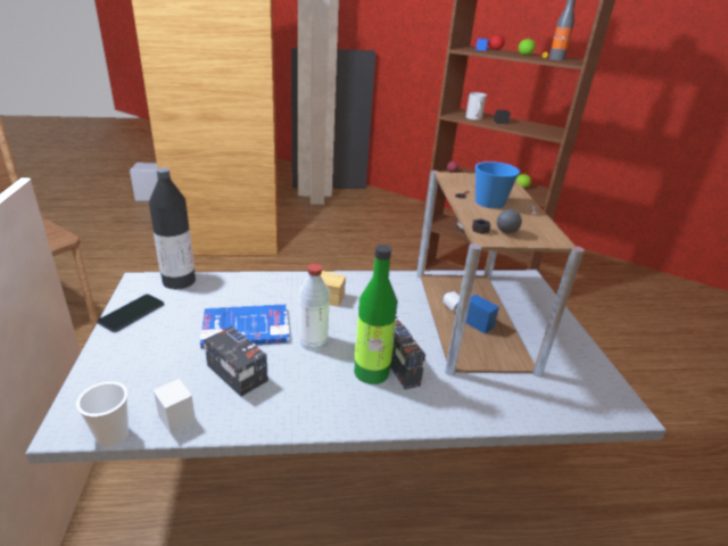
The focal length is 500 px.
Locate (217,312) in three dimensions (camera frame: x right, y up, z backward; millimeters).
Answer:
(-355, -95, -1192)

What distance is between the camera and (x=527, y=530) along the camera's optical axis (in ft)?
4.906

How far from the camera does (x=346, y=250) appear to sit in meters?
2.897

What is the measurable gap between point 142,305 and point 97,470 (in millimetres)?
707

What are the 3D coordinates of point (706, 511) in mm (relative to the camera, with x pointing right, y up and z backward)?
(1054, -736, -1603)

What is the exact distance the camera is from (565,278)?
976 millimetres

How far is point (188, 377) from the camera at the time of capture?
3.345 feet

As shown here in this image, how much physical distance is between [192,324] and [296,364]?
28.6 cm

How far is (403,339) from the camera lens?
1.038 m

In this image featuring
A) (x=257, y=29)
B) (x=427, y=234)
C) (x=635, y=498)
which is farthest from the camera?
(x=257, y=29)

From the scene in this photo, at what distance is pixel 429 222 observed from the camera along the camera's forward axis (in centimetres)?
133.3

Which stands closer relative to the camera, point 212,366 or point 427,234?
point 212,366

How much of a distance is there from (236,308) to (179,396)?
0.353 m

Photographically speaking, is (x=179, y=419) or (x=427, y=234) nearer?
(x=179, y=419)

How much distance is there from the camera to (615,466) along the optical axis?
1.721m

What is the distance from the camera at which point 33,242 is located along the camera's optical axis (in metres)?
1.206

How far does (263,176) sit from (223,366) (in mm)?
1723

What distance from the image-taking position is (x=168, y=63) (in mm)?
2225

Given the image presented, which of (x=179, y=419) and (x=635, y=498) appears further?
(x=635, y=498)

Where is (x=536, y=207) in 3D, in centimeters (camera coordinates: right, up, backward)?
(37.3, 14.2, -111.2)

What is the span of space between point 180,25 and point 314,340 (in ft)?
5.788

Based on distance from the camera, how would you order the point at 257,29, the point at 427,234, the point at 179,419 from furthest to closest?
the point at 257,29
the point at 427,234
the point at 179,419

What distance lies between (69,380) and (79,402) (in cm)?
19.8
